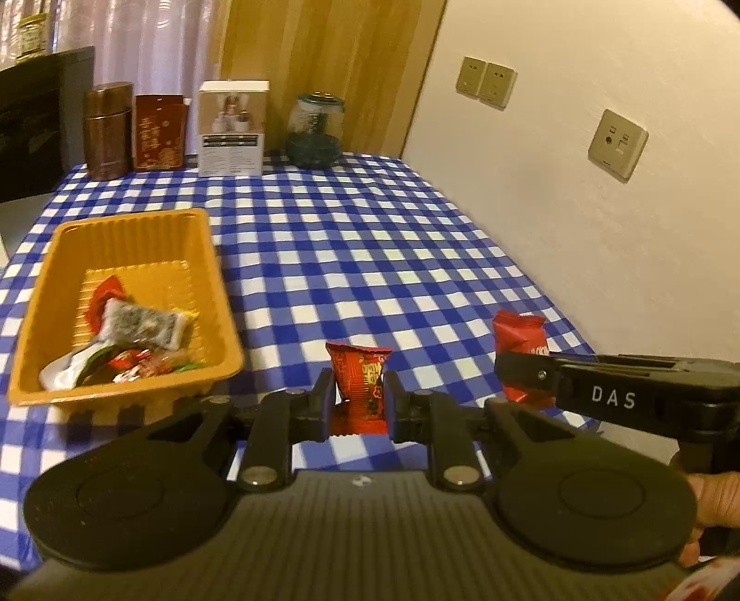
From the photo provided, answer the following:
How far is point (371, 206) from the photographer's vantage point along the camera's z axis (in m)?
0.648

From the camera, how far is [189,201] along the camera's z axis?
21.18 inches

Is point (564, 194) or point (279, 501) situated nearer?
point (279, 501)

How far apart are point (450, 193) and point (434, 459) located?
76.8 centimetres

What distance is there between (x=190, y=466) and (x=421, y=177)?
857 mm

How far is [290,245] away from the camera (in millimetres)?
497

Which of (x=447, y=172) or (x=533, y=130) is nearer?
(x=533, y=130)

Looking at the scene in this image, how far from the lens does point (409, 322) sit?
0.421m

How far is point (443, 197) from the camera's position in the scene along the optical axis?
75.9cm

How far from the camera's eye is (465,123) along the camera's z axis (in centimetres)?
67.5

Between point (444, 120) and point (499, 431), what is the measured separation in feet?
2.672

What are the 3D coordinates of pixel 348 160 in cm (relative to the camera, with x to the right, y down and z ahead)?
(-2.9, -32.9, 81.9)

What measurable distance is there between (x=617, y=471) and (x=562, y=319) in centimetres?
52.8

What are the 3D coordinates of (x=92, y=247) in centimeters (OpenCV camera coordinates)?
(-34.6, -5.8, 34.5)

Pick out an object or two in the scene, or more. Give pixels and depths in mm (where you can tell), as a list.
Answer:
- white box (233,126): 572 mm
- orange plastic basket (138,231): 374 mm
- brown canister (107,130): 482 mm
- dark red tin (158,131): 546 mm
- small red snack packet (360,376): 152 mm
- glass jar (314,130)

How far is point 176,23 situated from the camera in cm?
96.0

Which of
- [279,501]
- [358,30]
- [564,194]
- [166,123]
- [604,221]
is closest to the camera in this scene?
[279,501]

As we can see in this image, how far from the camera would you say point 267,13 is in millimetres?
535
